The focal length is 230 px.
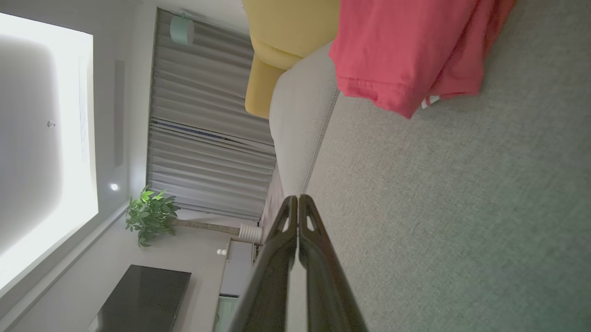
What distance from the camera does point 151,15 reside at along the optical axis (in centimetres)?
279.4

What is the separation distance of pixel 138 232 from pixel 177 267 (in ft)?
2.72

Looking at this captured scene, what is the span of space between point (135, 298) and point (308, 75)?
2.79 meters

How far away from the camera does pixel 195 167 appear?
3.82 metres

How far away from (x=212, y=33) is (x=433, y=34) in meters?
3.79

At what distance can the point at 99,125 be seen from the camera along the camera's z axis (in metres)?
2.69

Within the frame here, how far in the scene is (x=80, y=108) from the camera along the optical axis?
2246 mm

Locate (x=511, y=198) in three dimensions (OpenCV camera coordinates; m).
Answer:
(0.106, 0.007, 0.108)

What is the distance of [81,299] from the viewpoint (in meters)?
2.19

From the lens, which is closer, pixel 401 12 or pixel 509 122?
pixel 509 122

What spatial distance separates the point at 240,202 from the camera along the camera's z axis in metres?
4.18

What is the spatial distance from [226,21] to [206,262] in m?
3.08

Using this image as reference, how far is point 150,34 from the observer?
9.416 feet

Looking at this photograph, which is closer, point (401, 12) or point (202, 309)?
point (401, 12)

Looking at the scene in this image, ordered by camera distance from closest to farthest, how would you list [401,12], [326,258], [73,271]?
[326,258], [401,12], [73,271]

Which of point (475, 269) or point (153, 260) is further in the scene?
point (153, 260)

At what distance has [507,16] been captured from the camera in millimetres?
123

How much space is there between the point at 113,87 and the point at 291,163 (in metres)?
3.27

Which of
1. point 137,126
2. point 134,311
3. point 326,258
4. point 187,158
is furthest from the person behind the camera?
point 187,158

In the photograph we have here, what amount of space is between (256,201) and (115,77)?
8.835 ft

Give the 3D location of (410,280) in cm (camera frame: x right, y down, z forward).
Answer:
(7.8, 6.6, 15.3)

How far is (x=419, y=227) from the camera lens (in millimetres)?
154

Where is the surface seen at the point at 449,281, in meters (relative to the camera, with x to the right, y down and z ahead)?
(0.089, 0.057, 0.130)
